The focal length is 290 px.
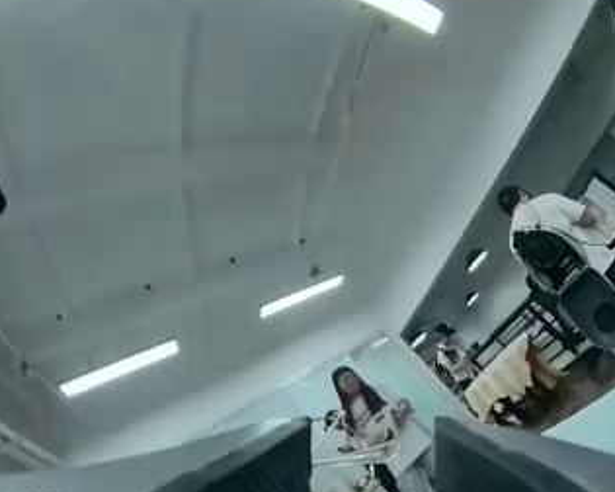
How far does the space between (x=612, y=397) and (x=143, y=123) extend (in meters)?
3.228

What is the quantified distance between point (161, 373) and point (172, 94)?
4.076 metres

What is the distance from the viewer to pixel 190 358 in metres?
4.626

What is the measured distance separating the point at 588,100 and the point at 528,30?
440.4 centimetres

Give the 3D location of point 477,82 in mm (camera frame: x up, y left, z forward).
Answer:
(2011, -1919, 2954)

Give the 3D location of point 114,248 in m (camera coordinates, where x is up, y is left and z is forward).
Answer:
(0.005, 2.056, 2.985)

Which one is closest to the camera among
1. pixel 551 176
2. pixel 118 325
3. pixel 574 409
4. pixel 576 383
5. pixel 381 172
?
pixel 574 409

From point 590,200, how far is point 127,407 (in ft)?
20.826

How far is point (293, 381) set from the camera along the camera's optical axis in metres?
4.501

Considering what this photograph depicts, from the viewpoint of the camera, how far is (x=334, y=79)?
307.5 centimetres

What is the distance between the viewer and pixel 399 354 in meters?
4.720

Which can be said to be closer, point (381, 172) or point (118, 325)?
point (118, 325)

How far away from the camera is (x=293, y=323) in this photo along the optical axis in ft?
17.062

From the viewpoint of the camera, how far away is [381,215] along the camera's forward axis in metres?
4.752

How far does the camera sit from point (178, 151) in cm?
277.3

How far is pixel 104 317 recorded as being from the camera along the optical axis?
3371 mm

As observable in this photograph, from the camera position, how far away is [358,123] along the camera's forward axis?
3630mm

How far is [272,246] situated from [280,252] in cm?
21.4

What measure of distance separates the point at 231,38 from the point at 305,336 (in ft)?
14.310

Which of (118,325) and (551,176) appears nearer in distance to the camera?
(118,325)

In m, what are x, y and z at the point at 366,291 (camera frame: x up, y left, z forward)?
(-0.880, -1.113, 5.545)

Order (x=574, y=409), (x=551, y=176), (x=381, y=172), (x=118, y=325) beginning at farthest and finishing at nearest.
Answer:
(x=551, y=176) → (x=381, y=172) → (x=118, y=325) → (x=574, y=409)
